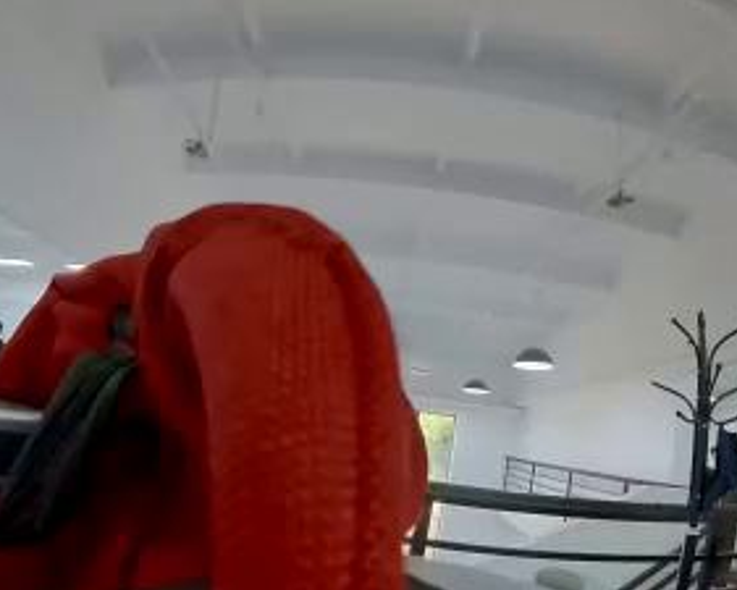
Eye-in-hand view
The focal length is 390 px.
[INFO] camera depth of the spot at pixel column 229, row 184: 15ft
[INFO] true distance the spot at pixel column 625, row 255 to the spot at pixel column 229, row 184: 16ft
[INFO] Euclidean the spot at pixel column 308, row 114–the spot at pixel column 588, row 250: 12ft
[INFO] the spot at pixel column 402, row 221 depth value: 17ft
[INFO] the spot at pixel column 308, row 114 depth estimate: 12ft
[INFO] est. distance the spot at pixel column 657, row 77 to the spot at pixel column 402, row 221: 10ft
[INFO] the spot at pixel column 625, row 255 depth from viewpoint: 15ft
